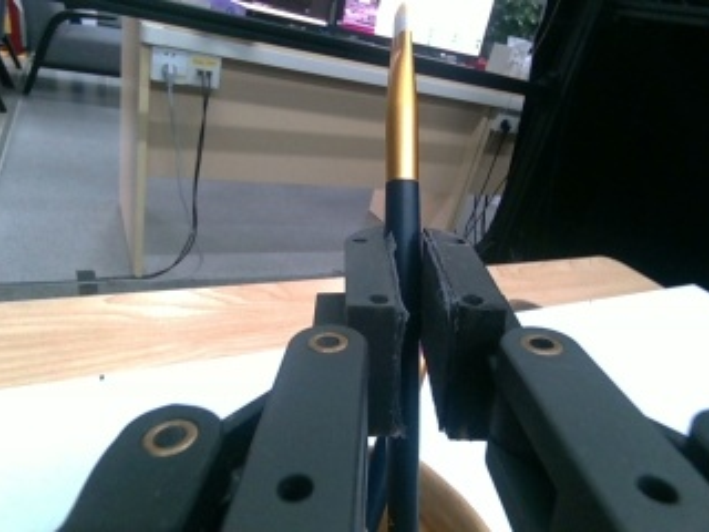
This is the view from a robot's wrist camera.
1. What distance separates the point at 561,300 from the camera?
46.5 centimeters.
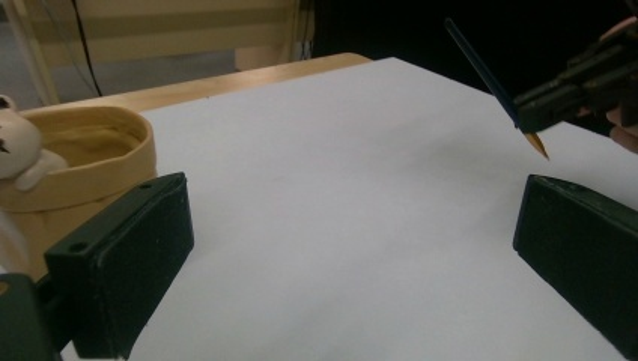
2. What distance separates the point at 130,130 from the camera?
19.4 centimeters.
